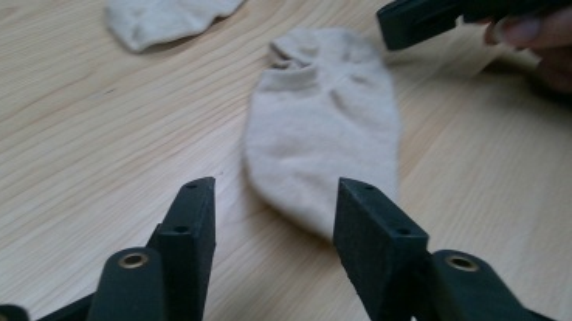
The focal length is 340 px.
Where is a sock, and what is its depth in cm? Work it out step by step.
Position in the image: (324, 121)
Opposite edges: (246, 128), (399, 139)
Apparent size = √((399 - 246)² + (139 - 128)²) = 153 px
True size ≈ 8.6 cm
Depth = focal length · true size / apparent size = 340 · 8.6 / 153 = 19.1 cm
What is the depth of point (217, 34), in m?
0.236
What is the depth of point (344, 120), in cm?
19.0
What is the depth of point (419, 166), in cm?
18.2
